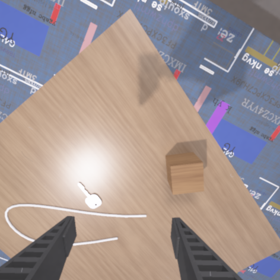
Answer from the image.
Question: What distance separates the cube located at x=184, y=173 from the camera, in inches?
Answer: Roughly 10.1 inches

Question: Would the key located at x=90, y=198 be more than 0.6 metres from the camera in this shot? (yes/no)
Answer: No

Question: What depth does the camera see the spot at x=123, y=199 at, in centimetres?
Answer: Roughly 31.5 centimetres

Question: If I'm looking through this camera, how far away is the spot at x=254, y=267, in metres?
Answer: Roughly 0.362 metres

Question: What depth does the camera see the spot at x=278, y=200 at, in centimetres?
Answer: Roughly 32.4 centimetres

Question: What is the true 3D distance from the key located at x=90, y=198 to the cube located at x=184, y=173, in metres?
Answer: Roughly 0.164 metres

